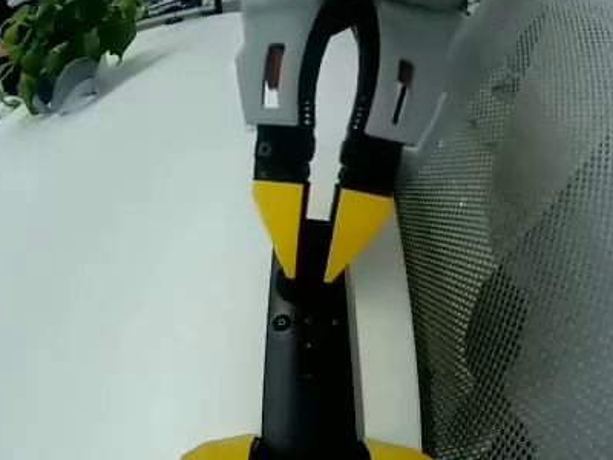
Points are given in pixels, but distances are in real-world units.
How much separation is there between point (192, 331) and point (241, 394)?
42 mm

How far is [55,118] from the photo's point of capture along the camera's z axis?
0.417m

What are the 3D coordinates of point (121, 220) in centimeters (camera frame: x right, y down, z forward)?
(-13.5, -1.2, 21.1)

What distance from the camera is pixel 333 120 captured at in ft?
0.993

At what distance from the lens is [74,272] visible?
177 mm

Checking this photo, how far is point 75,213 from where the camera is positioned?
0.221m

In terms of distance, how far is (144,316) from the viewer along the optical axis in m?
0.155

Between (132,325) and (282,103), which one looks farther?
(132,325)

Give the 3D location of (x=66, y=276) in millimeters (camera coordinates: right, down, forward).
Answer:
(-163, 25, 174)

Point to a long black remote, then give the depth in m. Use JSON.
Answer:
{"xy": [310, 373], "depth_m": 0.124}

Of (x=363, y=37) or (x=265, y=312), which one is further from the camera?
(x=265, y=312)

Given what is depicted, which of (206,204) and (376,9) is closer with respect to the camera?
(376,9)

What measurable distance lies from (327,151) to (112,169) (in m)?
0.198

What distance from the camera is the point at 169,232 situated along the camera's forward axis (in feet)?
0.653

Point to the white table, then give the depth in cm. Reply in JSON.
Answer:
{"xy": [81, 313], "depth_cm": 15.5}

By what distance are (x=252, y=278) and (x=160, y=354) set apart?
6.4 cm

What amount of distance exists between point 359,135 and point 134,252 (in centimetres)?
15.6

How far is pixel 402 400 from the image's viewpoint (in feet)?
0.402

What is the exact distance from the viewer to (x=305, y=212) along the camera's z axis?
5.13 inches

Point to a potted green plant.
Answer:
(68,28)
